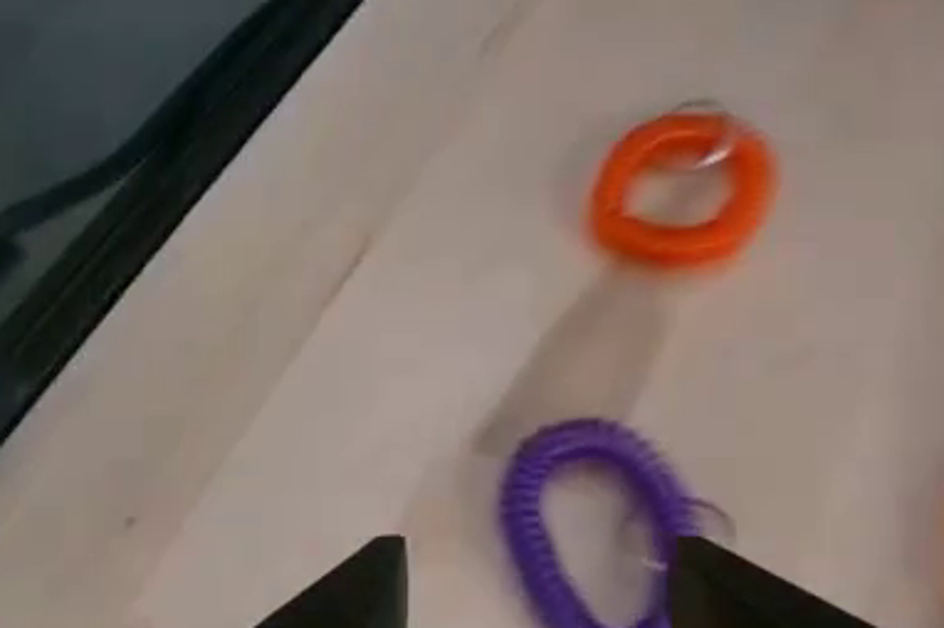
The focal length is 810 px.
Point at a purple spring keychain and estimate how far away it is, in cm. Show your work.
Location: (584, 441)
Endpoints: (522, 576), (691, 506)
Size in the image = √((691 − 522)² + (576 − 506)²) = 183 px
Physical size ≈ 4.3 cm
Depth = focal length × physical size / size in the image = 810 × 4.3 / 183 = 19.0 cm
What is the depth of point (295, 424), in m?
0.196
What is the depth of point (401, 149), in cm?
23.7
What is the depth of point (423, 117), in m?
0.244
